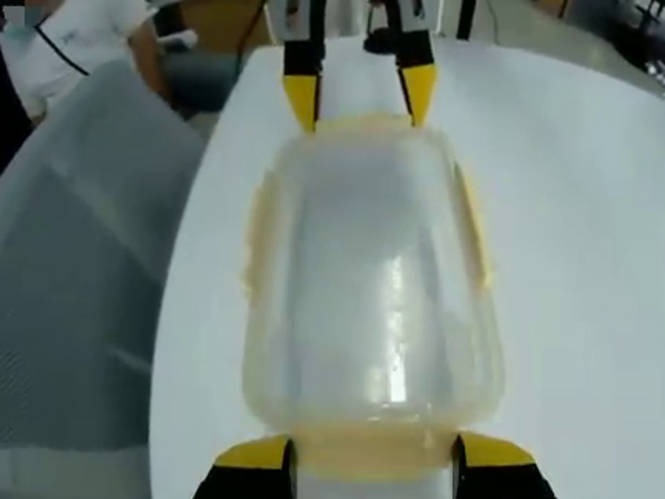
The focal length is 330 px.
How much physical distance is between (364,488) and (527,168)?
337 mm

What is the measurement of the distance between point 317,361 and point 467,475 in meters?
0.120

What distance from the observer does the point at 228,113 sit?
392 mm

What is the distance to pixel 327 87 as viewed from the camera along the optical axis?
40.0 cm

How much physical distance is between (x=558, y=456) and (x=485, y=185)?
250 mm

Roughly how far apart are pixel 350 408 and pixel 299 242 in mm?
112

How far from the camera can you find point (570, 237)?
250 millimetres

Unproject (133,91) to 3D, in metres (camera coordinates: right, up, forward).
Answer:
(-0.226, 0.180, 0.283)

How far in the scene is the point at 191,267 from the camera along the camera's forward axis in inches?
10.69

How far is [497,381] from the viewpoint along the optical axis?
0.618ft

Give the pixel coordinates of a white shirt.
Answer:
(74,34)

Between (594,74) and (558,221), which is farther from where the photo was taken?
(594,74)

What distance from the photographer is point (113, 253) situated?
251 mm

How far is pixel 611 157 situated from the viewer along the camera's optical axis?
12.16 inches

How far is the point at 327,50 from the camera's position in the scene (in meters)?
0.470

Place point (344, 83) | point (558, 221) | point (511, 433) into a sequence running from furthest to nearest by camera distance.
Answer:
point (344, 83)
point (558, 221)
point (511, 433)

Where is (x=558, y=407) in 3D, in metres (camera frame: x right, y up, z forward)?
(0.165, -0.114, 0.177)

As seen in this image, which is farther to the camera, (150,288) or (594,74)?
(594,74)
